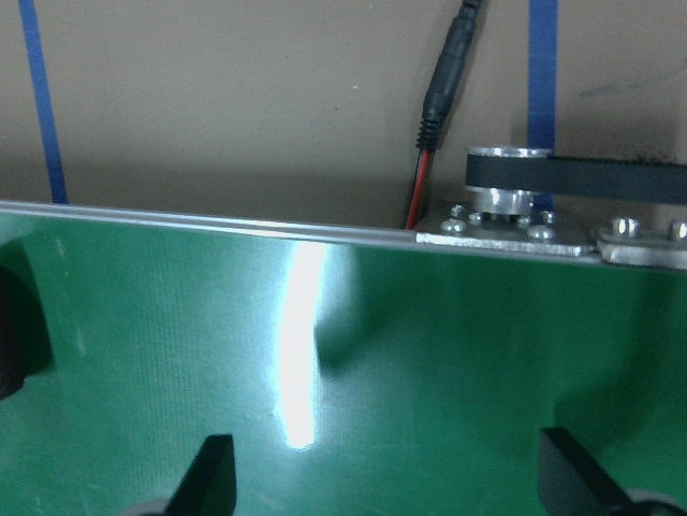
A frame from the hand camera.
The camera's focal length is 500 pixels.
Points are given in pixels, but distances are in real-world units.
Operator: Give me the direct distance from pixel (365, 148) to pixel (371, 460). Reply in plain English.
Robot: Roughly 12.3 cm in a straight line.
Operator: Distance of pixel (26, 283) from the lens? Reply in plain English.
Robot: It's about 19.8 cm away.
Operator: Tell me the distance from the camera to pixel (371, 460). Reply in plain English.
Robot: Estimated at 16.8 cm.
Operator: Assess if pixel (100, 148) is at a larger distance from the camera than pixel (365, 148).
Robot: Yep.
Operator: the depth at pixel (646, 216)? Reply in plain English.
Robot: Roughly 18.5 cm.
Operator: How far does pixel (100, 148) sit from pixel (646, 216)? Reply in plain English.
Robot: I get 25.1 cm.
